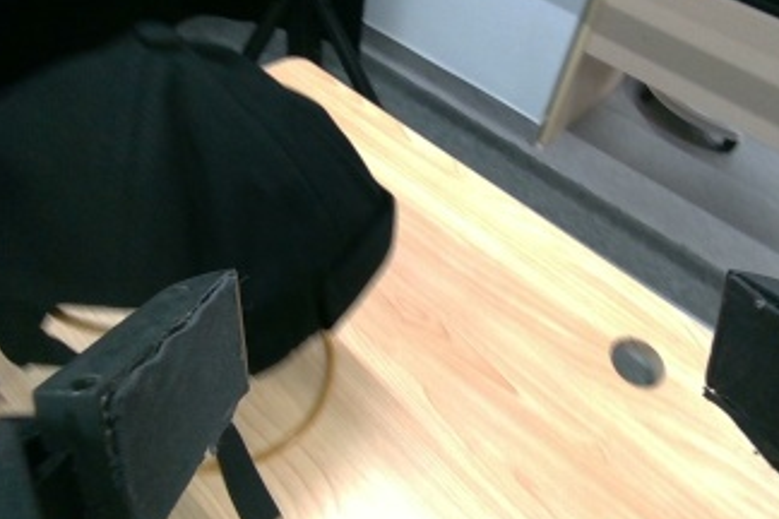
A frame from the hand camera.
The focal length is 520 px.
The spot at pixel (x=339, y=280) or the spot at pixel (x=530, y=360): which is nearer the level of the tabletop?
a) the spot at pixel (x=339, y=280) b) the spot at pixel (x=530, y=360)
b)

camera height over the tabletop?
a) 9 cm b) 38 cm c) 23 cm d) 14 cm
b)

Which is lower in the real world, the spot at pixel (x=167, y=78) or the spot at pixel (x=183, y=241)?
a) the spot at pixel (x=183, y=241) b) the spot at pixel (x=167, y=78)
a)

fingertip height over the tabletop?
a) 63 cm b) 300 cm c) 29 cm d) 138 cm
c)

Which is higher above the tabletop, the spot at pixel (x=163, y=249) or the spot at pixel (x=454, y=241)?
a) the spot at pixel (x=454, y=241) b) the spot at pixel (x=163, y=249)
b)

